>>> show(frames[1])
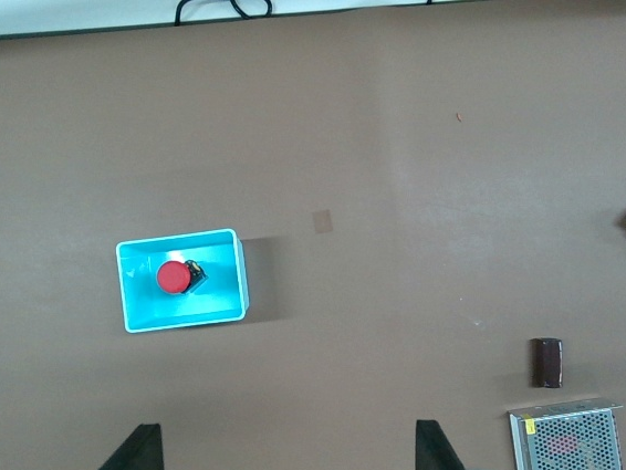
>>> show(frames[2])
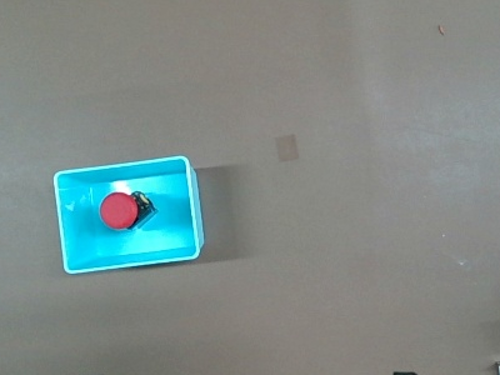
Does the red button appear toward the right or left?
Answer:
left
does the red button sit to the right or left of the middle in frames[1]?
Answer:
left
